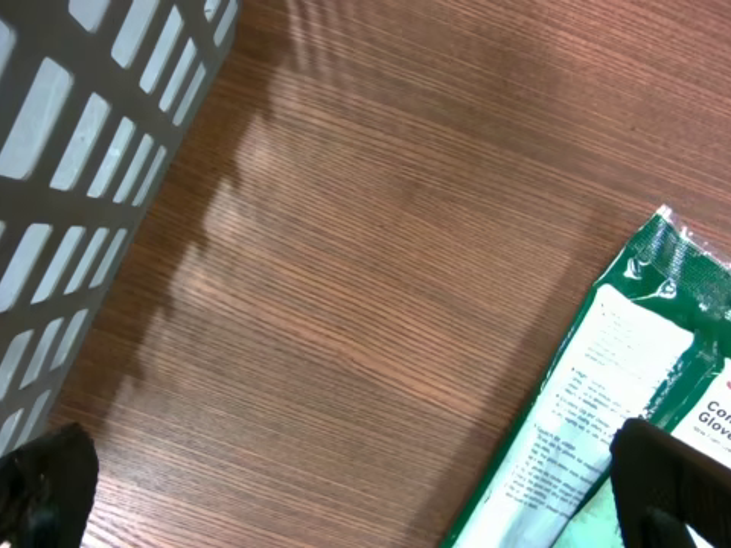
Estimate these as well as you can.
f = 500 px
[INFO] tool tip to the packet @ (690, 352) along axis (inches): 5.2
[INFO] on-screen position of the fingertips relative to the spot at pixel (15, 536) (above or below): above
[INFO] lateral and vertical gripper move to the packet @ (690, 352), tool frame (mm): right by 168 and down by 70
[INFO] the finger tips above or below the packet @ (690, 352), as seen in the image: below
